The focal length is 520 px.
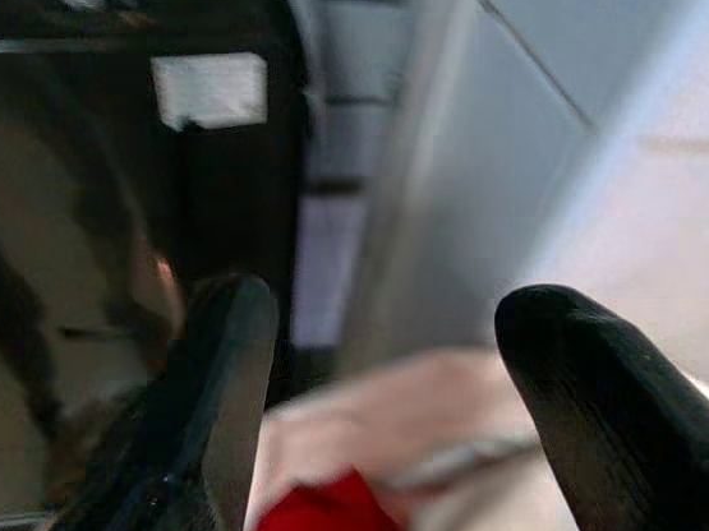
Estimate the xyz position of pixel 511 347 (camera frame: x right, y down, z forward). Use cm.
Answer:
(3.0, 1.6, 9.7)

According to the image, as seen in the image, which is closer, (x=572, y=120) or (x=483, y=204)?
(x=572, y=120)

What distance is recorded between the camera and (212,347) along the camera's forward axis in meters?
0.071

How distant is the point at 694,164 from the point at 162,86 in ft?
1.016

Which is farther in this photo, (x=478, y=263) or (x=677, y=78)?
(x=478, y=263)

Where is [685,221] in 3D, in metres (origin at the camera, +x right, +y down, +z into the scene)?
(0.144, -0.019, 0.222)

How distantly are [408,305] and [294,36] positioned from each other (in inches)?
8.32

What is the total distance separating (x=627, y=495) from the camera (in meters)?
0.065

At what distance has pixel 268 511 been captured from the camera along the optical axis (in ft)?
0.831

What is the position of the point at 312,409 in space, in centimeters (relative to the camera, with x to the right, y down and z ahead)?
(-2.0, 6.8, 24.2)

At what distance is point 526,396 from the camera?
0.095m

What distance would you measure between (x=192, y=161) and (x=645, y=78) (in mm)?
314

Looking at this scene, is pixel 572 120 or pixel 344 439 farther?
pixel 344 439

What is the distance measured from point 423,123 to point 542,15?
12.2 cm

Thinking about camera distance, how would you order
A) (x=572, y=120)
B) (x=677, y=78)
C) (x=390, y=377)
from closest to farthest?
(x=677, y=78) < (x=572, y=120) < (x=390, y=377)

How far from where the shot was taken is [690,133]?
0.604 ft

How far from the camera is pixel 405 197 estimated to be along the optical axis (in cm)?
37.5

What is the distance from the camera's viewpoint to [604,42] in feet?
0.594

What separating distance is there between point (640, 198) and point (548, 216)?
1.40 inches

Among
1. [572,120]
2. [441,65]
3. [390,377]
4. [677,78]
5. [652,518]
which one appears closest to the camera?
[652,518]

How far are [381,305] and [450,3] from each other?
0.255 m

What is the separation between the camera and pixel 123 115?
35.0 centimetres

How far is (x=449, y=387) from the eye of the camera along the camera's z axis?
0.865ft
